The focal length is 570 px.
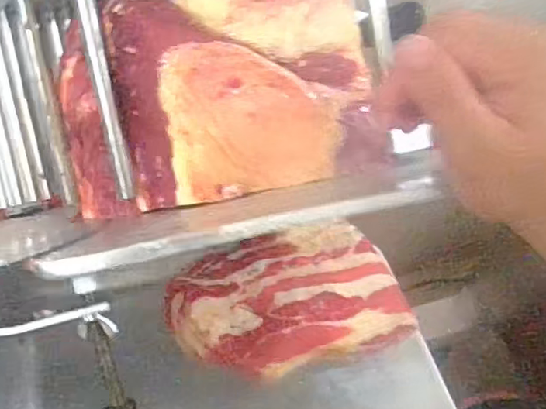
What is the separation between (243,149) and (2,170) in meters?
0.175

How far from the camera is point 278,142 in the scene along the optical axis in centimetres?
35.5

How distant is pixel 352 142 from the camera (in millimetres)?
381

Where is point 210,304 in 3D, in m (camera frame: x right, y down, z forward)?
(-0.055, 0.088, 0.493)

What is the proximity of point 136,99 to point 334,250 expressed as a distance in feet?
0.858

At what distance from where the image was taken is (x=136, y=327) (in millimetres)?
491

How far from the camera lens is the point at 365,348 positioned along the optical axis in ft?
1.604

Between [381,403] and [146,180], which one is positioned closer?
[146,180]

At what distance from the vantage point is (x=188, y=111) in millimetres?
328

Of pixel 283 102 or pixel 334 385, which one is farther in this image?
pixel 334 385

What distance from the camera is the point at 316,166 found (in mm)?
366

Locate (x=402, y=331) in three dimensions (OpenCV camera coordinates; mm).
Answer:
(114, 112, 500)

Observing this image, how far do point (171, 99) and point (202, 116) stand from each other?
2.0cm

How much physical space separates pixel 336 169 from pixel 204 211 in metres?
0.092

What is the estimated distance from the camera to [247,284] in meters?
0.505

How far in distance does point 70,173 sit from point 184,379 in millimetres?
203

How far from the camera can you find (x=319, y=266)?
52.2 cm

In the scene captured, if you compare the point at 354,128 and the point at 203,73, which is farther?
the point at 354,128

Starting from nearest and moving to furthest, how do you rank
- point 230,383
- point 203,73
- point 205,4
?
point 203,73 < point 205,4 < point 230,383

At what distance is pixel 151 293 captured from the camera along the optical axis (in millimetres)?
522

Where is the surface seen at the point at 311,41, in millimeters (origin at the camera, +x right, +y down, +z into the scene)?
(26, -109, 380)

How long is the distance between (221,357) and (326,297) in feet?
0.349

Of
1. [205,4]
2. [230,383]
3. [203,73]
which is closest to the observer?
[203,73]
